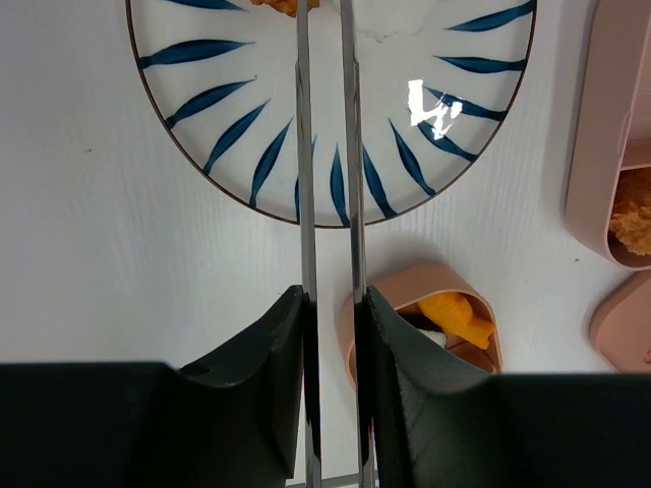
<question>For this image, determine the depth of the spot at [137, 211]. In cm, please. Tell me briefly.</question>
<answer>Estimated at 22.8cm.</answer>
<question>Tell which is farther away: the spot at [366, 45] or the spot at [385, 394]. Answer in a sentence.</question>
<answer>The spot at [366, 45], it's more distant.</answer>
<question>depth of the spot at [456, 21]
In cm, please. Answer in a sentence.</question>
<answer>It's about 21.0cm away.</answer>
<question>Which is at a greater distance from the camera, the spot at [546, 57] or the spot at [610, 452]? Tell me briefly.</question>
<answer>Farther: the spot at [546, 57]</answer>
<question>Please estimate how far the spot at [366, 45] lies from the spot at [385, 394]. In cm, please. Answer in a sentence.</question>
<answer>The distance is about 18.0cm.</answer>
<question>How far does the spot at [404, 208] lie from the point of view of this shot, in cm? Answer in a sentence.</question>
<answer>The depth is 24.4cm.</answer>
